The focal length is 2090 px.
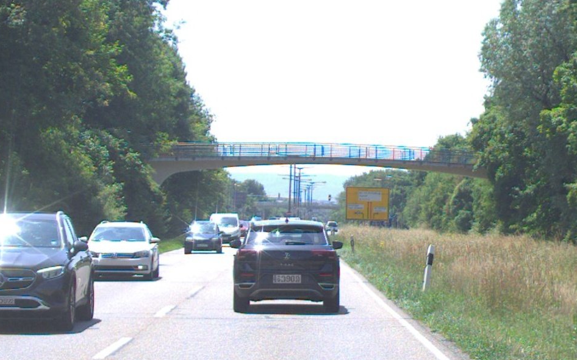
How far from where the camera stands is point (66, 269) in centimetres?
2895

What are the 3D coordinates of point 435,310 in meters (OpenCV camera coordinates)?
(2.35, 2.09, 33.50)

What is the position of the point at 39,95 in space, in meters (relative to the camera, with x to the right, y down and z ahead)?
(-9.07, -3.07, 76.44)

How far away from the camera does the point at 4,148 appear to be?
7055 centimetres

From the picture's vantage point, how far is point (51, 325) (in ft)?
97.0

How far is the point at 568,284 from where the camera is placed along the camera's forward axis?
36.3m

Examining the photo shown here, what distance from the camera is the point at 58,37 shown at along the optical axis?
75.6m

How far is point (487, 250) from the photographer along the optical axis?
156ft

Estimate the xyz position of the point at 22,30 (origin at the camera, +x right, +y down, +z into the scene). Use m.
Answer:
(-9.84, -5.52, 77.79)

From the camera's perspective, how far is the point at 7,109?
76741mm

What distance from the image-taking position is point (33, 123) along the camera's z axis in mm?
79320

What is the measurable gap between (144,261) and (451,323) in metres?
23.8

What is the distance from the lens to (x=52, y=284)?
28.9 m
